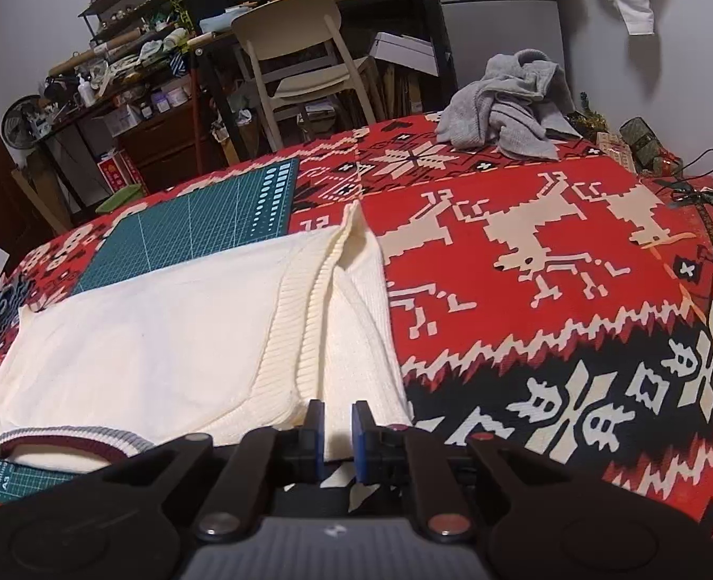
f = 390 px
So is the surface at (168, 85) further from the camera than 1.1 m, would you say?
yes
From the surface at (66, 137), how far is the surface at (168, 85)? Answer in metres.
It's about 1.01 m.
Determine whether the surface at (66, 137) is positioned at a distance of less than 4 m from the camera.
yes
